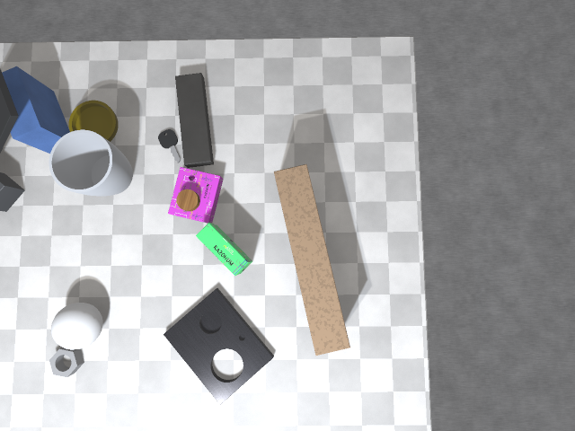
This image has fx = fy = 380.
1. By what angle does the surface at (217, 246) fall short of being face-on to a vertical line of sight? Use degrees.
Roughly 0 deg.
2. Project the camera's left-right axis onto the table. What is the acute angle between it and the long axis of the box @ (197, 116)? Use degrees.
Roughly 83 deg.
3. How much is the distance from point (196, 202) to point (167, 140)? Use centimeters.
Roughly 10.8 cm.
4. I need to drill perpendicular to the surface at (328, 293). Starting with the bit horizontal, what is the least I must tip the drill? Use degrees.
Roughly 90 deg.
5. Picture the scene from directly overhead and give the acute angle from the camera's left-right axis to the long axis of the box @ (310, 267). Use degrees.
Roughly 77 deg.
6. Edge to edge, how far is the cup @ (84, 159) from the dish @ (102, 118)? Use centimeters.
Roughly 1.1 cm.
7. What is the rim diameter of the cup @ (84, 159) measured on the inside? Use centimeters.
Roughly 6.8 cm.
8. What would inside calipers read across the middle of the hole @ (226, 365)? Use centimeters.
Roughly 4.2 cm.
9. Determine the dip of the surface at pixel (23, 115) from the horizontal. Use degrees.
Roughly 0 deg.
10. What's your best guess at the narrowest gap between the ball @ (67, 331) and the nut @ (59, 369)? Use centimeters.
Roughly 1.0 cm.
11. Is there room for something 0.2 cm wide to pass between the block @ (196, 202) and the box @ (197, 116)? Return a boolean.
True
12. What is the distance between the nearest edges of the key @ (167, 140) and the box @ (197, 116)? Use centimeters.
Roughly 0.9 cm.
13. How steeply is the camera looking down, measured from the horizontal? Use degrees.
Roughly 84 deg.
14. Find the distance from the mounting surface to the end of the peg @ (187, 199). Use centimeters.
Roughly 1.3 cm.
